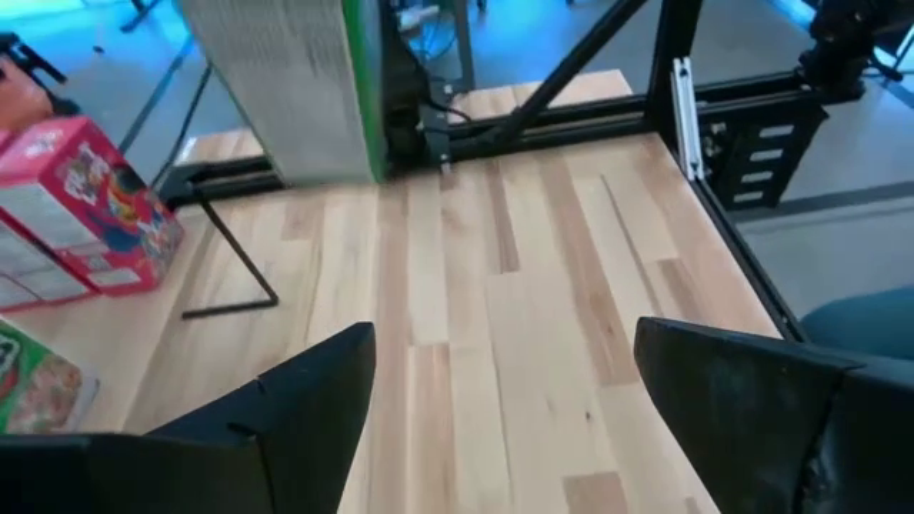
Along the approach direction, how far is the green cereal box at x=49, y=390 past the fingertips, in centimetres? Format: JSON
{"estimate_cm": 14.2}
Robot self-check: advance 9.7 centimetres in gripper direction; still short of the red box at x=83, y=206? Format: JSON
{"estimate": true}
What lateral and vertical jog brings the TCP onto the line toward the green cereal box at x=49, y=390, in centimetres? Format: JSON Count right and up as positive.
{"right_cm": -26.7, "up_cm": -11.7}
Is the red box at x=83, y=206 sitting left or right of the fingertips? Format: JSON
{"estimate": "left"}
